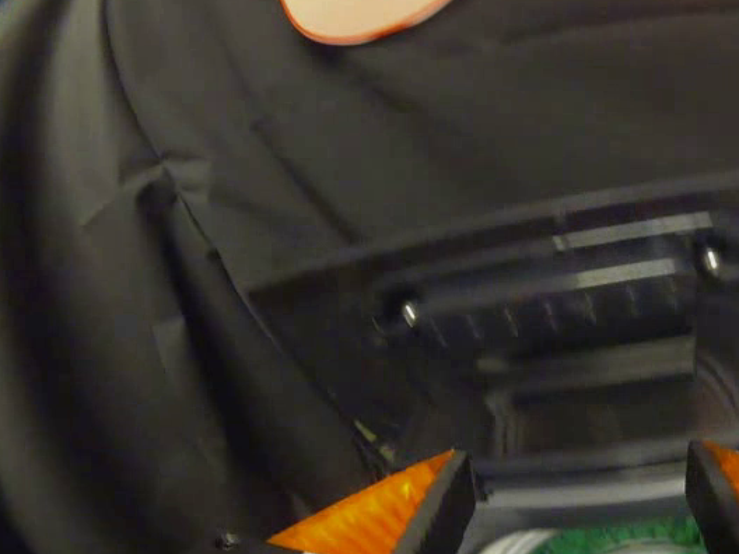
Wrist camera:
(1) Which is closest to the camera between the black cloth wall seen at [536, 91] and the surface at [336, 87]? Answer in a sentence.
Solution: Checking the black cloth wall seen at [536, 91] against the surface at [336, 87], the one with less depth is the black cloth wall seen at [536, 91].
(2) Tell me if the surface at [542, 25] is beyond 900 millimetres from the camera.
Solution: No
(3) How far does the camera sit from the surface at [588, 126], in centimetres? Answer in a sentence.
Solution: The surface at [588, 126] sits 43.9 centimetres from the camera.
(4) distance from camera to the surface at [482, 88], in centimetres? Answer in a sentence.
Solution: The surface at [482, 88] has a depth from the camera of 46.9 centimetres.
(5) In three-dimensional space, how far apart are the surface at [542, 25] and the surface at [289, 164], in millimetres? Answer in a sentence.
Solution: Taking depth into account, the surface at [542, 25] and the surface at [289, 164] are 421 millimetres apart.
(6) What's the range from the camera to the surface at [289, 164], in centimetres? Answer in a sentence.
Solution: From the lens, the surface at [289, 164] is about 67.0 centimetres away.
